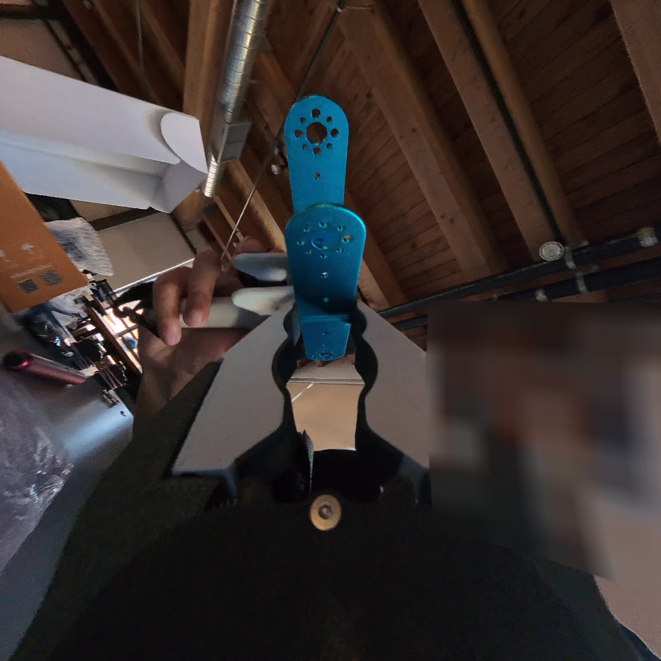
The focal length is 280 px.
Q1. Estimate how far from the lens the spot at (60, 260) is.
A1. around 1.2ft

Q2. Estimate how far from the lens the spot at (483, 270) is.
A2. around 7.7ft

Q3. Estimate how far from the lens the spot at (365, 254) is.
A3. around 10.7ft

